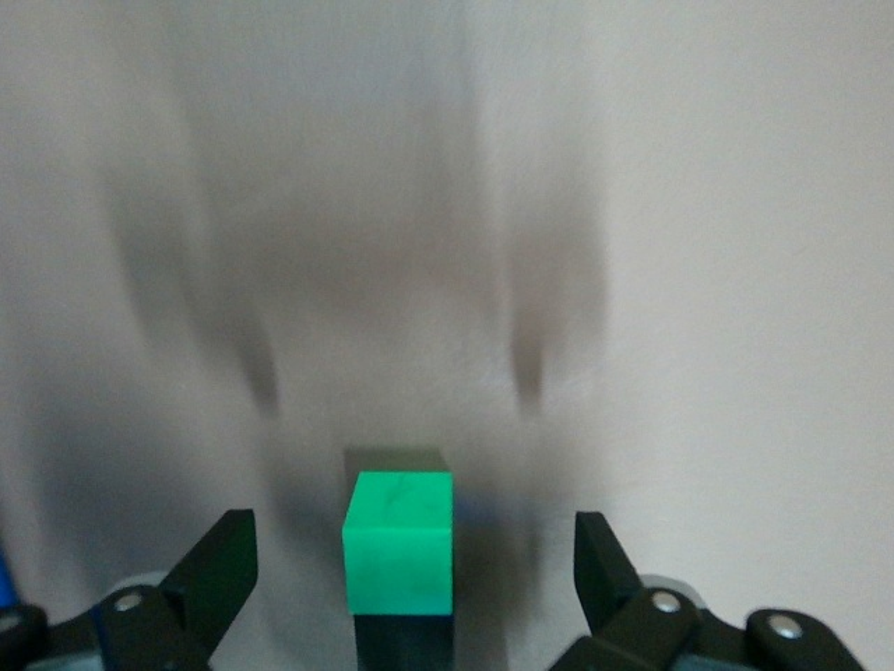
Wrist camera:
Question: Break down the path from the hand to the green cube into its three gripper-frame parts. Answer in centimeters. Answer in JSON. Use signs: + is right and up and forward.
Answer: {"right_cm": -0.4, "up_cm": 1.5, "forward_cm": -1.7}

